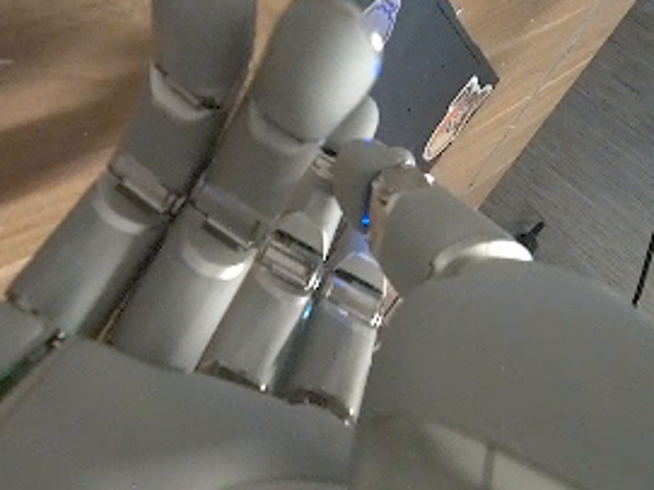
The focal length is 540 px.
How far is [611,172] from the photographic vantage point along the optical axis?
1.994 metres

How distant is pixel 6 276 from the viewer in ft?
0.566

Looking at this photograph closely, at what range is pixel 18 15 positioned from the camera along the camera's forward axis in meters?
0.120

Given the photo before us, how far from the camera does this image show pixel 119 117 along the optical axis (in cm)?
16.7

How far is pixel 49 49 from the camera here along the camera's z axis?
0.132 meters

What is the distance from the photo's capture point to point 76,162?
165mm

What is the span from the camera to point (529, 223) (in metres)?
2.219

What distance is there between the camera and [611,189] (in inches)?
79.42

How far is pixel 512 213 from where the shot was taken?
87.95 inches
